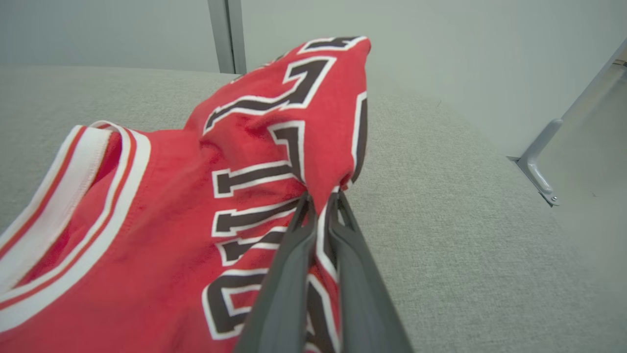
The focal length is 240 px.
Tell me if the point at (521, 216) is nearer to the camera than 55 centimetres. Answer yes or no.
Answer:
Yes.
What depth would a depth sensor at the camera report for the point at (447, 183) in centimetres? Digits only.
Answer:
24.1
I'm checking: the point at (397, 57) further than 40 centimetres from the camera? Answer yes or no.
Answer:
Yes.
